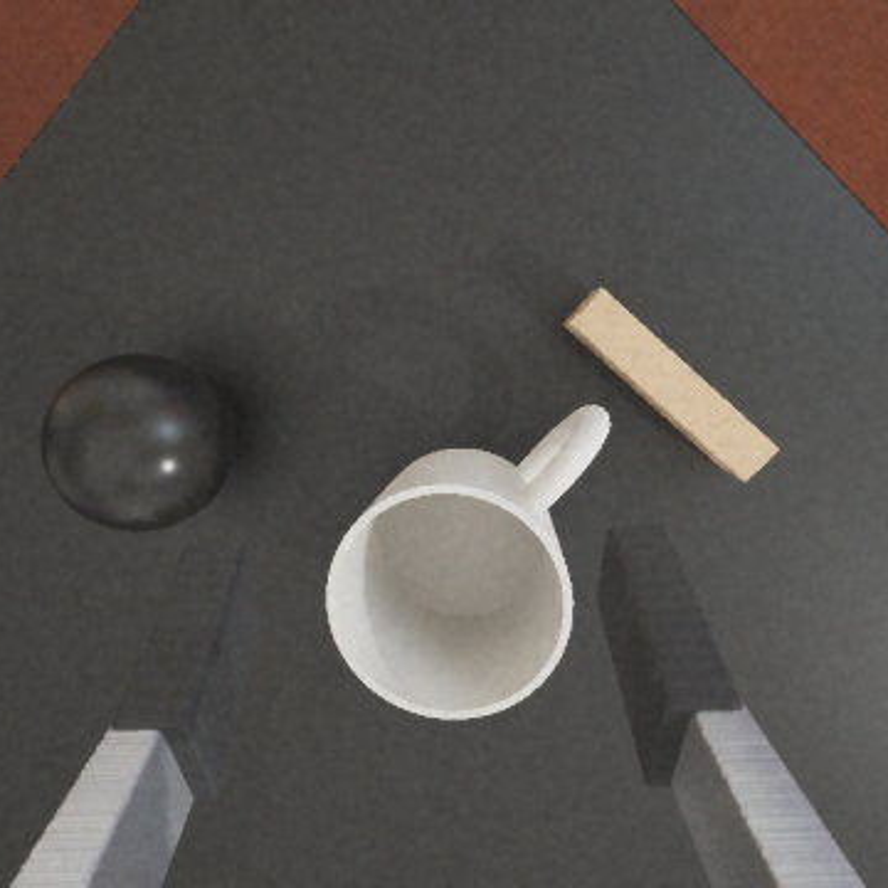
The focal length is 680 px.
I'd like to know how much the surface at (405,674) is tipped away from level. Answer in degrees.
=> ~89°
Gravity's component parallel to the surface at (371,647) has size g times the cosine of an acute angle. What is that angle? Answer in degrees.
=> ~1°
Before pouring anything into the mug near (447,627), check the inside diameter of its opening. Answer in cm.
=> ~7.1 centimeters
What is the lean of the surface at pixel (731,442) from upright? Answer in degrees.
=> ~89°
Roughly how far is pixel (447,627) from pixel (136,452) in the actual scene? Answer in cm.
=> ~13.5 centimeters
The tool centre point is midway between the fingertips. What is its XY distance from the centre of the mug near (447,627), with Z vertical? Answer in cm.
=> ~4.0 centimeters
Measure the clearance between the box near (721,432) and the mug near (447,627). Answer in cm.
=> ~1.6 centimeters
